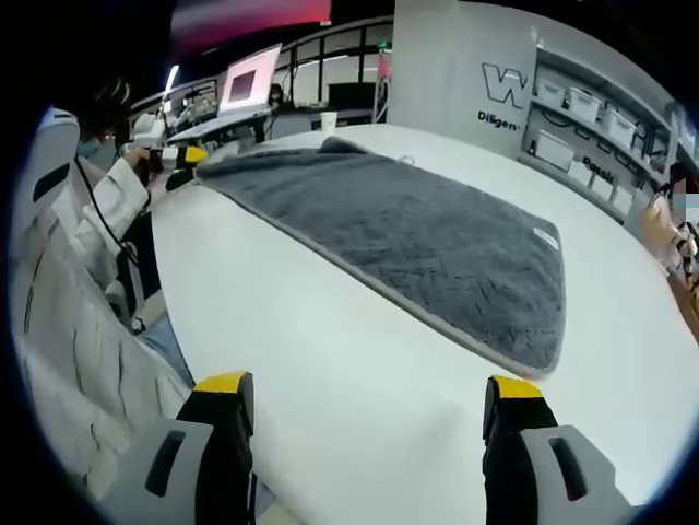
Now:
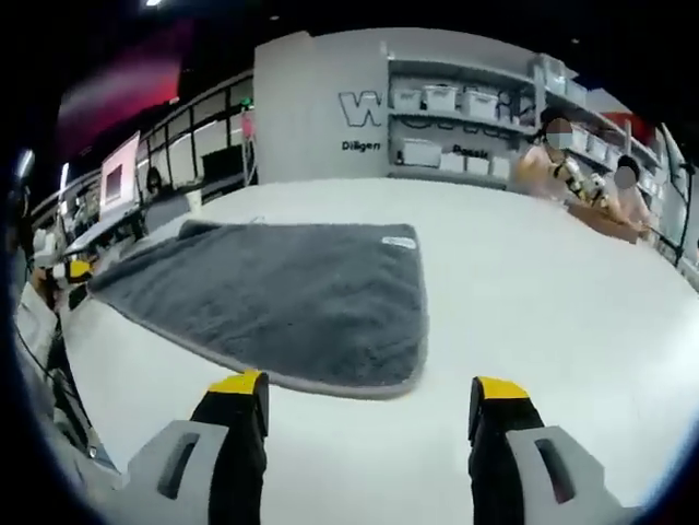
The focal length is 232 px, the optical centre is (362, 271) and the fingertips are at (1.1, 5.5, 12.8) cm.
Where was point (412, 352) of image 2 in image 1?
[552, 345]
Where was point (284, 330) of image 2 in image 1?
[451, 281]
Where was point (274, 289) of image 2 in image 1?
[435, 235]
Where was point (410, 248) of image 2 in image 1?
[554, 248]
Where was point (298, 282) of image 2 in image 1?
[461, 238]
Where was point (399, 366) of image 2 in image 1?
[543, 355]
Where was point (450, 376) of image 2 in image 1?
[577, 380]
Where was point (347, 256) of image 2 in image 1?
[504, 232]
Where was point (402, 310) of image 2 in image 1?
[548, 304]
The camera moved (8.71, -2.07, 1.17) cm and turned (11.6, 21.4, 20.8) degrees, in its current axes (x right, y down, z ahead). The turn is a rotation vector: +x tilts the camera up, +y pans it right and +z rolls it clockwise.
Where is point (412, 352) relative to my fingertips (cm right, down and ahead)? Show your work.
Same point in image 1: (552, 345)
Lens distortion: too large to triangulate
Depth by eye: about 18.6 cm
Right of the camera: about 4.2 cm
Down from the camera: about 6.8 cm
Offset = (right, down, depth) - fingertips = (4.2, 6.8, 18.6) - (1.1, 5.5, 12.8) = (3.1, 1.3, 5.8) cm
Is that point where the fingertips would close? no
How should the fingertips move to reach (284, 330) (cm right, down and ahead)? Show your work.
Same point in image 1: (451, 281)
Lens distortion: too large to triangulate
Depth by eye: about 21.0 cm
Right of the camera: about -7.6 cm
Down from the camera: about 5.7 cm
Offset = (right, down, depth) - fingertips = (-7.6, 5.7, 21.0) - (1.1, 5.5, 12.8) = (-8.7, 0.2, 8.2) cm
Is that point where the fingertips would close? no
